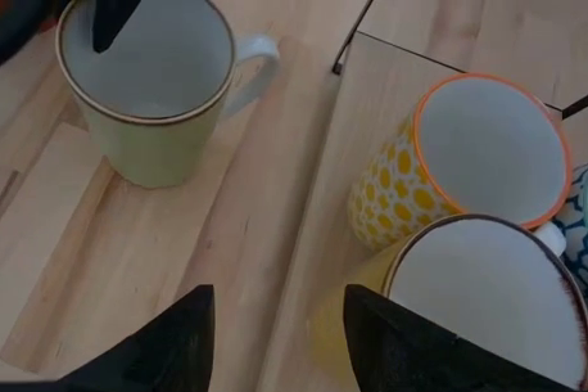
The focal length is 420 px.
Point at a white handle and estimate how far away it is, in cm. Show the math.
Location: (547, 233)
Edge pixels: (541, 226), (564, 249)
Apparent size = sqrt((564 - 541)^2 + (249 - 226)^2) = 33 px
Real size: about 1.6 cm
Distance from the camera = focal length * real size / apparent size = 420 * 1.6 / 33 = 20.4 cm
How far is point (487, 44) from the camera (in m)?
0.427
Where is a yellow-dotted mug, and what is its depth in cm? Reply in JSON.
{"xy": [473, 158], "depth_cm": 21.1}
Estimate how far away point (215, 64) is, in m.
0.241
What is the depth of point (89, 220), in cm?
31.0
